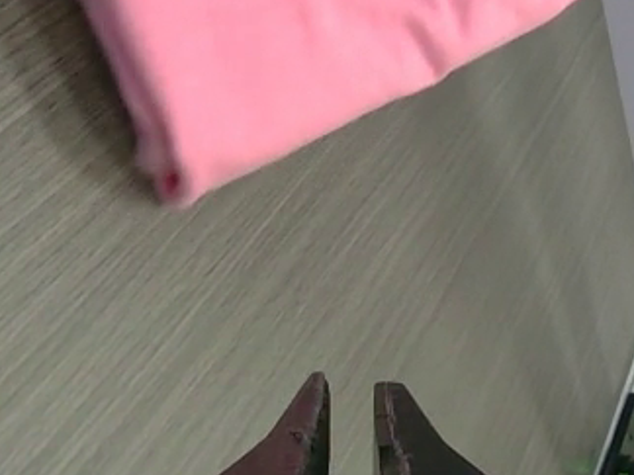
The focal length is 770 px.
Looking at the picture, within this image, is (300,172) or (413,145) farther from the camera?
(413,145)

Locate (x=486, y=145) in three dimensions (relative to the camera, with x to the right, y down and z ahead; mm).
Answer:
(106, -57, 480)

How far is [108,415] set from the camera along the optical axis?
0.842 feet

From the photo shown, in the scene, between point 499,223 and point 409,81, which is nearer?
point 409,81

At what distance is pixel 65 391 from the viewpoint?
24.5cm

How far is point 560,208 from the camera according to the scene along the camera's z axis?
579mm

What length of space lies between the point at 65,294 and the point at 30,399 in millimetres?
34

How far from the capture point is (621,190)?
0.70 metres

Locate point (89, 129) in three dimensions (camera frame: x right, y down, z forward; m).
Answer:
(-0.073, -0.034, 0.255)

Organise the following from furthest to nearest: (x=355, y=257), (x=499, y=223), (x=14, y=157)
(x=499, y=223) → (x=355, y=257) → (x=14, y=157)

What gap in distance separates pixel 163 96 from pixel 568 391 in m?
0.46

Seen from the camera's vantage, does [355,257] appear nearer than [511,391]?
Yes

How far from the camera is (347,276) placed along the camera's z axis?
36.3 centimetres

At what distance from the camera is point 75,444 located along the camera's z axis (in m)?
0.25

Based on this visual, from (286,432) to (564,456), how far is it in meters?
0.53

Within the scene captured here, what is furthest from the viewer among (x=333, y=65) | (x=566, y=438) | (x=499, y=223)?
(x=566, y=438)

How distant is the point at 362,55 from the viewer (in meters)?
0.27

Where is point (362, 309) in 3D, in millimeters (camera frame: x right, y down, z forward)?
(23, 35, 373)

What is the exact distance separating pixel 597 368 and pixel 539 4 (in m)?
0.43

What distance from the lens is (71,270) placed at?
9.78 inches

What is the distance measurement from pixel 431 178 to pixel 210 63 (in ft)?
0.70

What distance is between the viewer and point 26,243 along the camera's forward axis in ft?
0.78

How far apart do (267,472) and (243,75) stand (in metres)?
0.17
